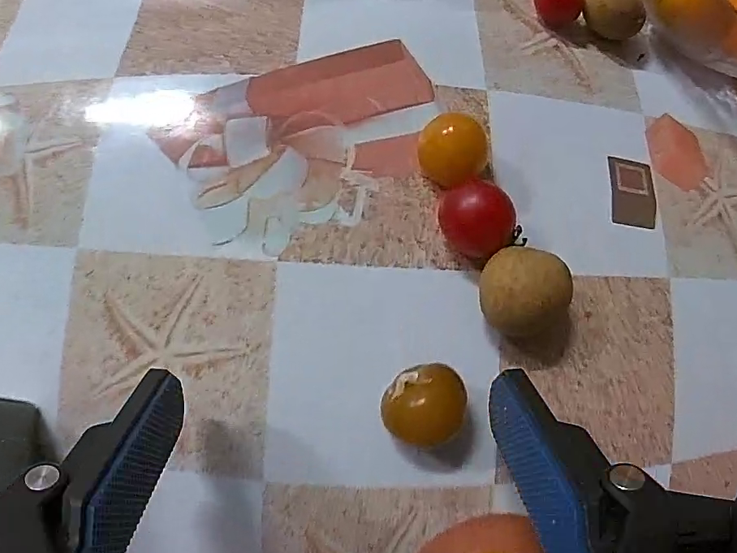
### Where along the depth axis is the checked table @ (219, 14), counting from the camera?
It's roughly 17.0 cm from the lens.

### the red tomato @ (477, 209) how wide
About 2.2 cm, judging by the image.

### How far apart are the yellow tomato @ (424, 405) and the brown fruit @ (526, 291) in real space, point to point?
Around 3.9 cm.

### What's the grasp width for the yellow tomato @ (424, 405)?
I'd estimate 2.3 cm.

